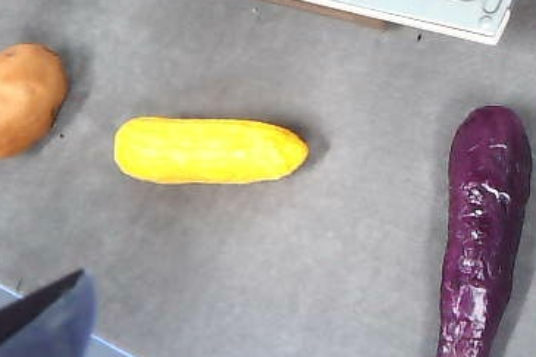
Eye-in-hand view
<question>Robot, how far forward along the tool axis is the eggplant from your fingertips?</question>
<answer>0.176 m</answer>
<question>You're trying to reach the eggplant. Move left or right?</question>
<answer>right</answer>
